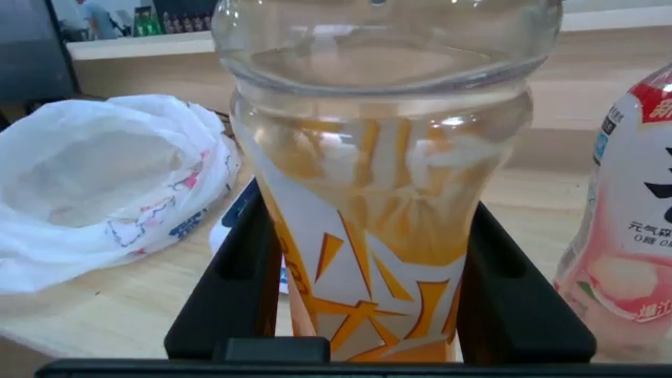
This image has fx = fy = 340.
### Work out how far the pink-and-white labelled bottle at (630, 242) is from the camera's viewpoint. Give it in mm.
Approximately 190 mm.

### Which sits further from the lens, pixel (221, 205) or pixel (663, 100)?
Pixel (221, 205).

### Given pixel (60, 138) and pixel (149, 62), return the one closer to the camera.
Pixel (60, 138).

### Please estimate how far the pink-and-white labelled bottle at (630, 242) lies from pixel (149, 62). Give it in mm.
Approximately 843 mm.

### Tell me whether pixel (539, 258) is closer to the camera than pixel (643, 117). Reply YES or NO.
NO.

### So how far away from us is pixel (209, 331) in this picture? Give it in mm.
Approximately 68 mm.

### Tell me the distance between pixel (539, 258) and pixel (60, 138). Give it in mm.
Approximately 619 mm.

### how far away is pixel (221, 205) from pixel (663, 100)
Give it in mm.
Approximately 430 mm.

